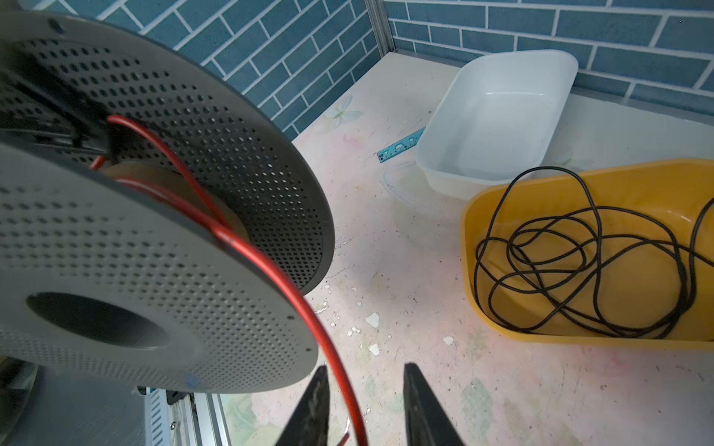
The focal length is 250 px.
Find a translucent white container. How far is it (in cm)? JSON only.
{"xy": [489, 131], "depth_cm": 42.3}
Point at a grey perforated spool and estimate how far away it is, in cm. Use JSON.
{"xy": [93, 242], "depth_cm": 6.9}
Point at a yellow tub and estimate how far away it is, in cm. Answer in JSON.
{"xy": [633, 279], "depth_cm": 26.1}
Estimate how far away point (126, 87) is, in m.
0.102
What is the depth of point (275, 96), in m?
0.631
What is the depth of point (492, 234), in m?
0.337
